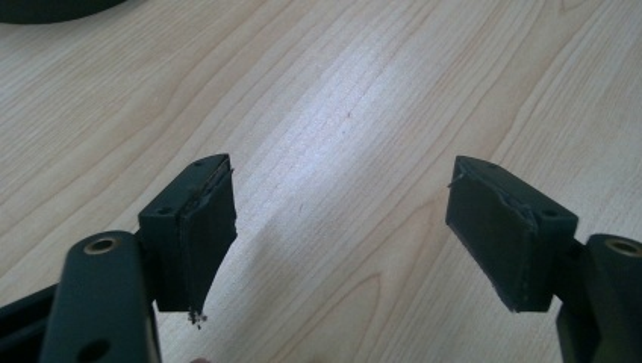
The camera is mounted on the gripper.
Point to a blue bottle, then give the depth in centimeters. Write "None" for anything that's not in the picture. None
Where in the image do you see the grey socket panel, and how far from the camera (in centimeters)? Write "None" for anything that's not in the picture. None
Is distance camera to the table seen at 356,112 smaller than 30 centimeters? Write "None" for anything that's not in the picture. Yes
